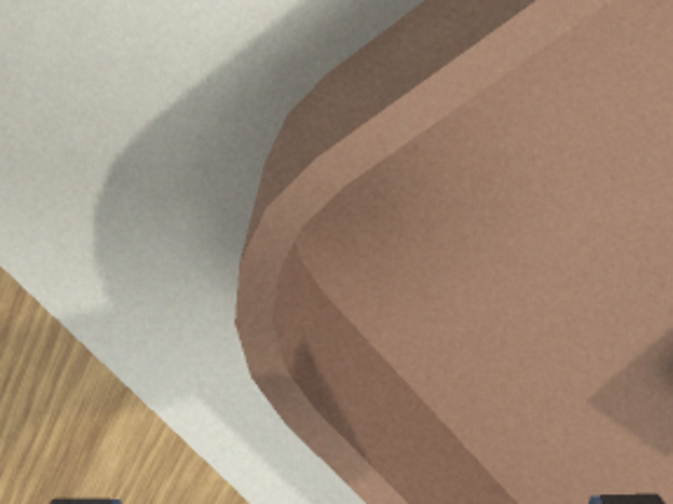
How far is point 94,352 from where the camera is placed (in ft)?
0.82

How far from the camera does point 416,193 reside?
0.719 ft

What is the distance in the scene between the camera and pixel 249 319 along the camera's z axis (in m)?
0.18

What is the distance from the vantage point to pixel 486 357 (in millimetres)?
244

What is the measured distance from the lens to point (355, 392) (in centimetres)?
21.6

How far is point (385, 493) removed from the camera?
0.674ft

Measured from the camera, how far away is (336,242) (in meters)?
0.23
